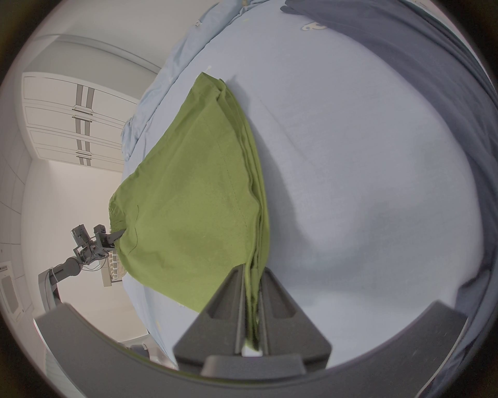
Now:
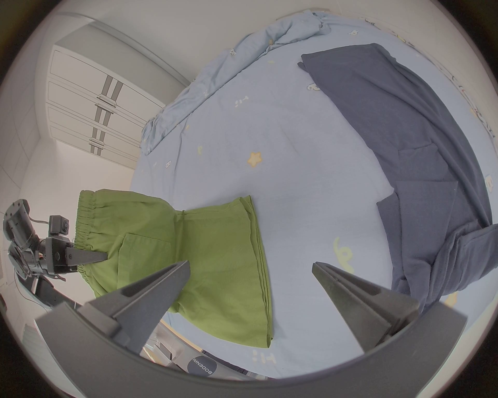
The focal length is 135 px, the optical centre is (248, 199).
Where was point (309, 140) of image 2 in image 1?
[327, 117]
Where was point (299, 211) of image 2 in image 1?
[302, 306]
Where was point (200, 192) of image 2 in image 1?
hidden
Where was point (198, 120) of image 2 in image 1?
[161, 112]
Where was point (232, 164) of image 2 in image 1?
hidden
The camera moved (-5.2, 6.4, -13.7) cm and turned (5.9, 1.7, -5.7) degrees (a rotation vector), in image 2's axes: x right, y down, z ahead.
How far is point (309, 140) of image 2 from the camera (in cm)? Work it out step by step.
In image 1: (327, 117)
Lens distortion: too large to triangulate
Depth ≈ 22.2 cm
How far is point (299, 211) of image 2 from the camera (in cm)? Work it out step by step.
In image 1: (302, 306)
Lens distortion: too large to triangulate
Depth ≈ 20.2 cm
